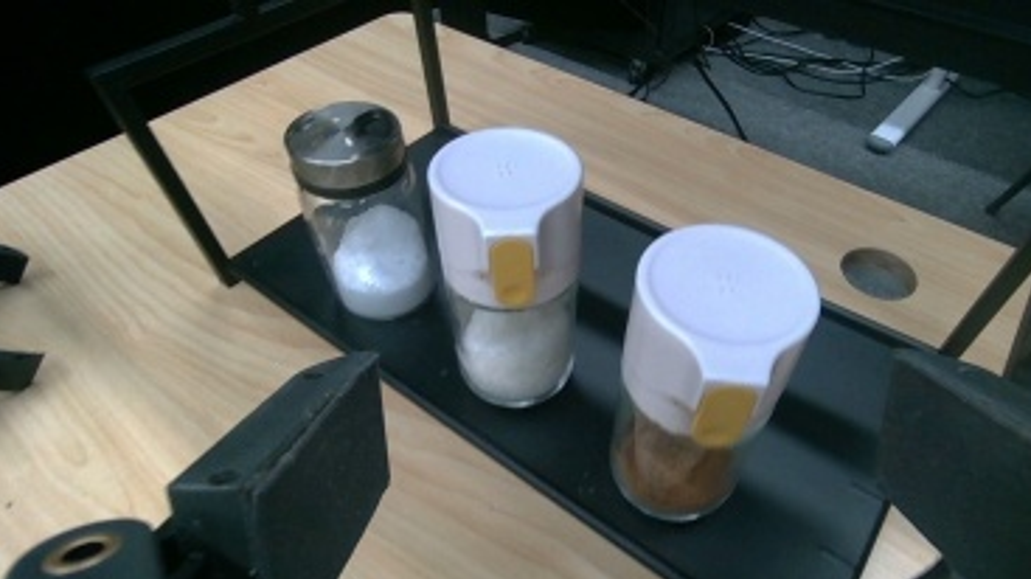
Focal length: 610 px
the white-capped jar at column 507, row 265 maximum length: 0.13 m.
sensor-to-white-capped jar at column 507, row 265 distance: 0.22 m.
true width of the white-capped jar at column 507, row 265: 0.06 m.
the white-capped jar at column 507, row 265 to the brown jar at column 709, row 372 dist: 0.08 m.
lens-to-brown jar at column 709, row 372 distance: 0.18 m.
